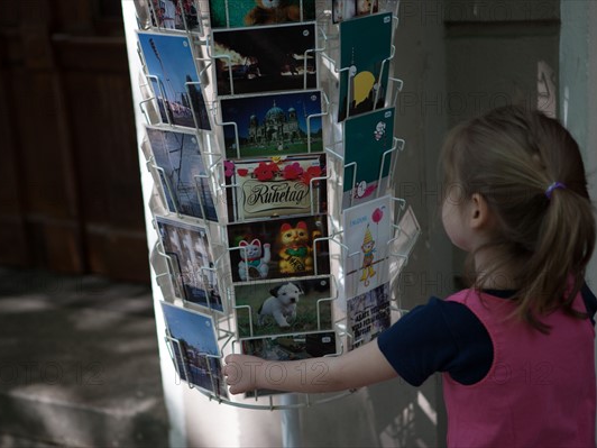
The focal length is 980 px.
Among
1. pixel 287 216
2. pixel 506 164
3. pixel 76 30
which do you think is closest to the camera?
pixel 506 164

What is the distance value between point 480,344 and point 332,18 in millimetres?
618

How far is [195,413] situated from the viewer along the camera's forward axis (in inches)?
98.1

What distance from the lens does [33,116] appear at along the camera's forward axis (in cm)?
410

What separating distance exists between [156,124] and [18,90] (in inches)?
96.7

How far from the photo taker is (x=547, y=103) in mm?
2333

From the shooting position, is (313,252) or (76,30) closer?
(313,252)

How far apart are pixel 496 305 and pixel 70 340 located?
101 inches

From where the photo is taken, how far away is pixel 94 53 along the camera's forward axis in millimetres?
3849

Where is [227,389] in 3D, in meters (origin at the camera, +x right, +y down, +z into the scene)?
(-0.14, 0.32, 1.89)

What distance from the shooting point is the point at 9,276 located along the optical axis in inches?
171

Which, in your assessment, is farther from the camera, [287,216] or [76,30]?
[76,30]

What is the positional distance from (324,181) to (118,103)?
91.1 inches

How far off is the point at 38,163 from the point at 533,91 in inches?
97.7

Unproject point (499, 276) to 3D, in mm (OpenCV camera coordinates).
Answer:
(310, 81, 1512)

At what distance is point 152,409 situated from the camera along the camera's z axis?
10.5 ft

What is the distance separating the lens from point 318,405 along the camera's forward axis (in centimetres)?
237

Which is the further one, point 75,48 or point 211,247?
point 75,48

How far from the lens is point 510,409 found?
59.0 inches

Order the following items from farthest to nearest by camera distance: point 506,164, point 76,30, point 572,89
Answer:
1. point 76,30
2. point 572,89
3. point 506,164

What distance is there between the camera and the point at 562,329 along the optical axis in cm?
153

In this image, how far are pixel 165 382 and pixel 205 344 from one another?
29.2 inches

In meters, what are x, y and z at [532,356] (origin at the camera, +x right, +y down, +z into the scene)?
(0.35, 0.20, 1.48)
